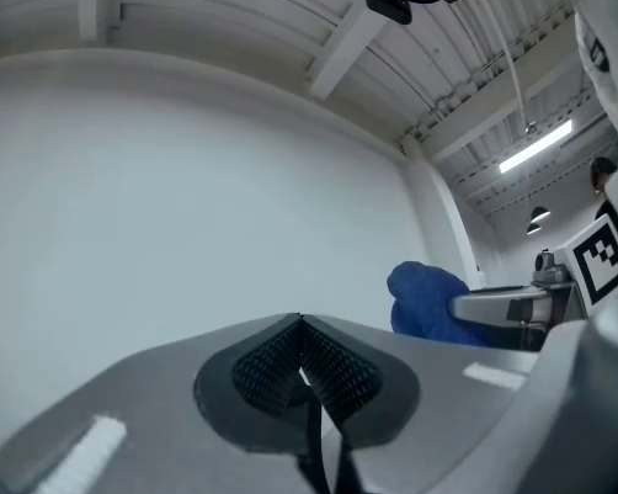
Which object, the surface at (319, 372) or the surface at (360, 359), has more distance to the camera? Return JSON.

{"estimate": "surface at (319, 372)"}

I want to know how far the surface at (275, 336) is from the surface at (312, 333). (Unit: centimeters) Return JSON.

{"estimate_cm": 2.2}

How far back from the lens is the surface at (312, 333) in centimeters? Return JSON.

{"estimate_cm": 9.9}

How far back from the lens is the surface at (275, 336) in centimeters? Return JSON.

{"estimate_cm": 8.8}

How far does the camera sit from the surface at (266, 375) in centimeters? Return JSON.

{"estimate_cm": 8.1}

